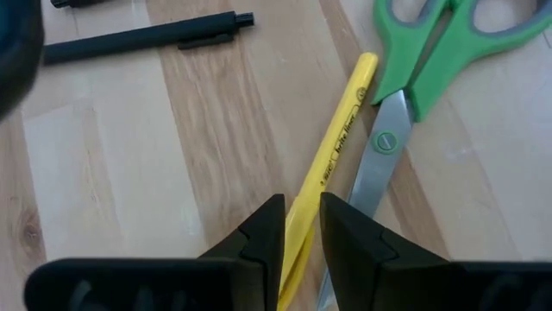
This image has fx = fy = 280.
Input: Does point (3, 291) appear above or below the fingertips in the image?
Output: Below
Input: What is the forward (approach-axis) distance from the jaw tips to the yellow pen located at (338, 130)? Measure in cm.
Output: 2.8 cm
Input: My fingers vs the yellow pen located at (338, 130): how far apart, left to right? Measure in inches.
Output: Right by 0.7 in
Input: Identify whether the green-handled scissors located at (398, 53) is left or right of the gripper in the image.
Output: Right
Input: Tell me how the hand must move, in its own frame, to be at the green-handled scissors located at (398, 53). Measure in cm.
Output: Right by 4.6 cm, up by 5.7 cm, forward by 4.1 cm
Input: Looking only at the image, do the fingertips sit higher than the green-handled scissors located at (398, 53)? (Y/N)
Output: N
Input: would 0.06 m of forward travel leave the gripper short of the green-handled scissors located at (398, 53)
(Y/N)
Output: N
